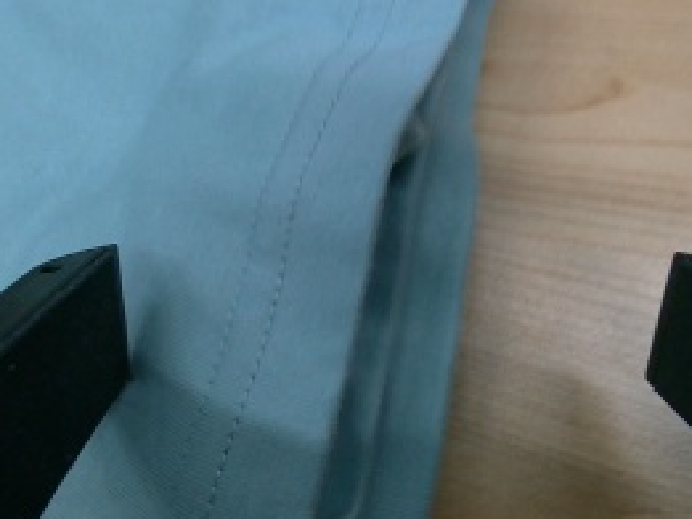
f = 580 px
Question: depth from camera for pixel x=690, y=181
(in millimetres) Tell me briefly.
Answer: About 135 millimeters from the camera.

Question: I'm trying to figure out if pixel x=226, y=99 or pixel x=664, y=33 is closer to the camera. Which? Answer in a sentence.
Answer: Pixel x=226, y=99 is nearer.

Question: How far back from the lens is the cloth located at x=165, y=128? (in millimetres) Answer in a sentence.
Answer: Its depth is about 120 millimeters.

